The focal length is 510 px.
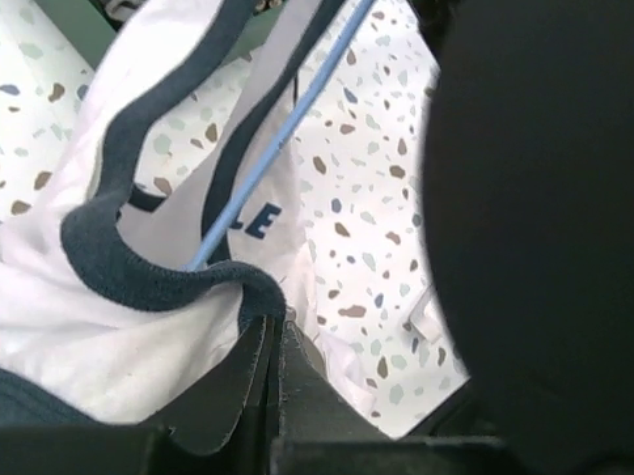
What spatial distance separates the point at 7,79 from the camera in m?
0.408

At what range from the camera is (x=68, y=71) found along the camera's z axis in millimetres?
434

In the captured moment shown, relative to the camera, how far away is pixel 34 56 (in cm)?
42.4

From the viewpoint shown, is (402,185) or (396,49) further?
(396,49)

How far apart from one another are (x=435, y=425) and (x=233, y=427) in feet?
1.529

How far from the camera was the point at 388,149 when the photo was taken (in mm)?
579

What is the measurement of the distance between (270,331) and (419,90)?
0.561 m

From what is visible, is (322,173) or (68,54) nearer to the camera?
(68,54)

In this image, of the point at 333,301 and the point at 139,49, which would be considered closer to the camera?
the point at 139,49

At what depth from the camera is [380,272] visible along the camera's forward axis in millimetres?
521

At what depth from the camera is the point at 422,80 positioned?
0.641 metres

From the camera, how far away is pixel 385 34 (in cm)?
63.6

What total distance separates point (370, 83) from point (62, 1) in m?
0.330

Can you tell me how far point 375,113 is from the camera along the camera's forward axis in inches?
23.09

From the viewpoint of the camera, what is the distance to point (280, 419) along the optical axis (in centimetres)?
7.7

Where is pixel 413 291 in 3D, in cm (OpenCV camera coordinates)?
(10.0, 5.6, 53.3)

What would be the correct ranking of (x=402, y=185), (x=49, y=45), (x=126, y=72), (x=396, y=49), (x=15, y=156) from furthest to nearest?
(x=396, y=49) → (x=402, y=185) → (x=49, y=45) → (x=15, y=156) → (x=126, y=72)

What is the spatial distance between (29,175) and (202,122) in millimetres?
158

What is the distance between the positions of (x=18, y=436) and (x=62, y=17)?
1.550ft

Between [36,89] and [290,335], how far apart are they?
0.397 metres

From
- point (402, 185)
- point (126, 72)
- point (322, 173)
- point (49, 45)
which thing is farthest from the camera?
point (402, 185)

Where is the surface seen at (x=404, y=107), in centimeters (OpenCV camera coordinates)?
(10.3, -15.4, 61.1)

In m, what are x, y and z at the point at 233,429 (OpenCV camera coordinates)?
(-0.012, 0.027, 0.072)
